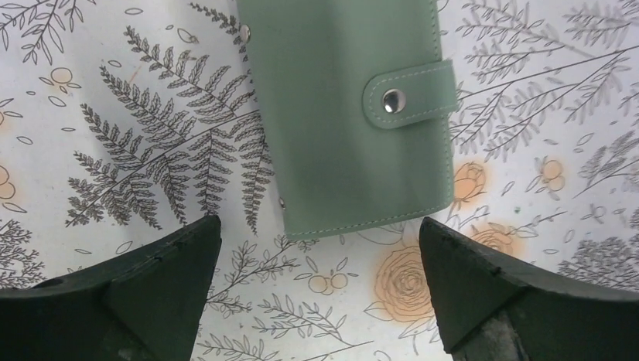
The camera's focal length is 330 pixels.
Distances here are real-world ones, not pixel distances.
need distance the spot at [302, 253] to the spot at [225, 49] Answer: ~98 millimeters
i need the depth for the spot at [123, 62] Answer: ~139 millimeters
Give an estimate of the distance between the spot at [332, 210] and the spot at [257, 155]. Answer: ~42 millimeters
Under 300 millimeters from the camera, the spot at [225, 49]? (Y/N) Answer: Y
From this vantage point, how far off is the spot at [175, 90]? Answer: ~143 millimeters
